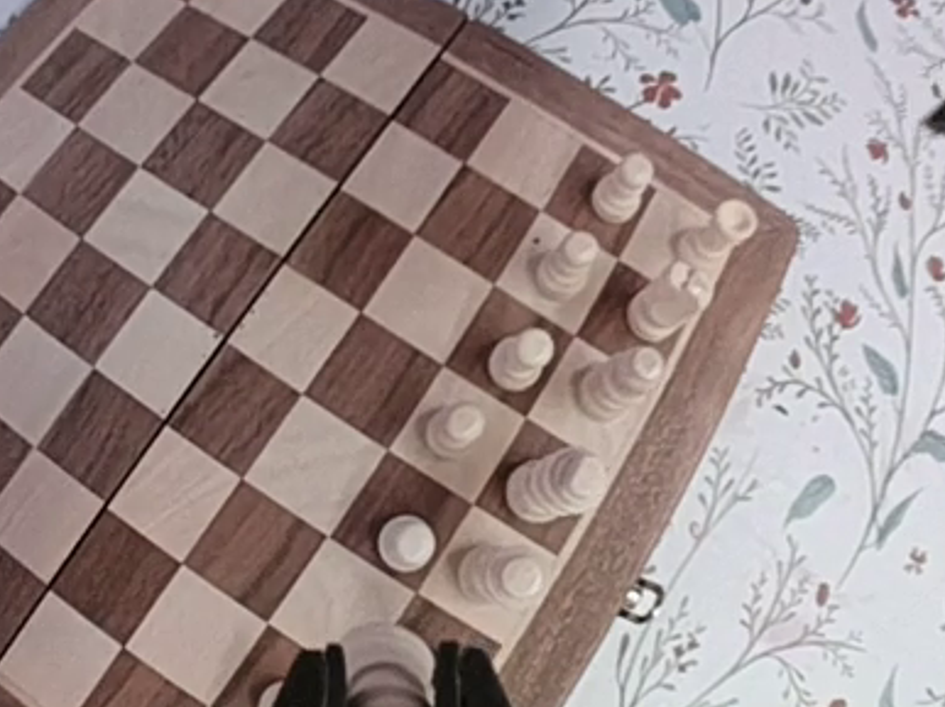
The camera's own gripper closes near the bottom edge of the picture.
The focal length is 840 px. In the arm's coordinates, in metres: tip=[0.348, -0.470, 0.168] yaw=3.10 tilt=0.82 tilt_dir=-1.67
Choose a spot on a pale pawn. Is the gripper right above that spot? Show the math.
Pale pawn: pixel (554, 485)
Where the gripper would land: (360, 619)
Gap right in the picture ~ 0.054 m
Gap up in the picture ~ 0.037 m
Picture right, in the arm's axes = (cos(yaw), sin(yaw)) = (cos(3.10), sin(3.10)) = (-0.999, 0.042)
Picture up, in the arm's axes = (-sin(yaw), cos(yaw)) = (-0.042, -0.999)
Move = gap right * picture right + gap up * picture up = 0.054 * (-0.999, 0.042) + 0.037 * (-0.042, -0.999) = (-0.056, -0.035) m
New position = tip + move = (0.348, -0.470) + (-0.056, -0.035) = (0.292, -0.505) m
Length of the move = sqrt((-0.056)**2 + (-0.035)**2) = 0.066 m
Lined up (within 0.02 m)? 0.066 >= 0.02, so no
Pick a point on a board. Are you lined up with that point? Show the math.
Board: pixel (86, 399)
Where the gripper would land: (360, 619)
Gap right in the picture ~ -0.083 m
Gap up in the picture ~ 0.061 m
Picture right, in the arm's axes = (cos(yaw), sin(yaw)) = (cos(3.10), sin(3.10)) = (-0.999, 0.042)
Picture up, in the arm's axes = (-sin(yaw), cos(yaw)) = (-0.042, -0.999)
Move = gap right * picture right + gap up * picture up = -0.083 * (-0.999, 0.042) + 0.061 * (-0.042, -0.999) = (0.080, -0.064) m
New position = tip + move = (0.348, -0.470) + (0.080, -0.064) = (0.428, -0.534) m
Length of the move = sqrt(0.080**2 + (-0.064)**2) = 0.102 m
Lined up (within 0.02 m)? 0.102 >= 0.02, so no
